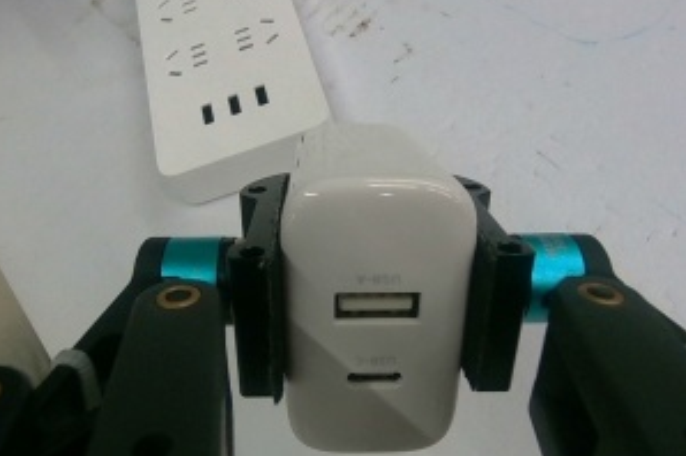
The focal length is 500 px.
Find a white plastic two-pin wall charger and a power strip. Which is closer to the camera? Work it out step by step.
White plastic two-pin wall charger: at (378, 213), depth: about 8.2 cm
Power strip: at (233, 81), depth: about 25.0 cm
Depths: 8.2 < 25.0
Closer to the camera: white plastic two-pin wall charger
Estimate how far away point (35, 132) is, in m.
0.304
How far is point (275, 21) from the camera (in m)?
0.261
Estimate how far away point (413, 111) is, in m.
0.259
